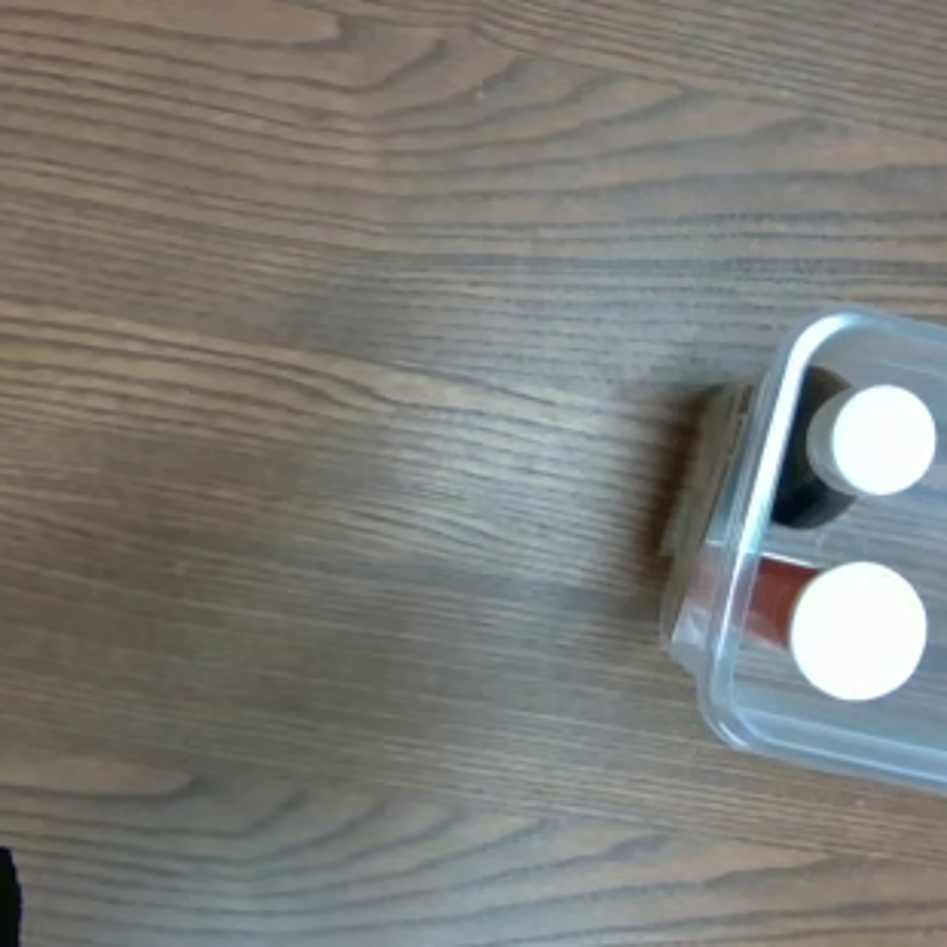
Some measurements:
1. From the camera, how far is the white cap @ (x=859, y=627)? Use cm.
24.6
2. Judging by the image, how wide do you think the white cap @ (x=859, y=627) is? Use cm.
3.4
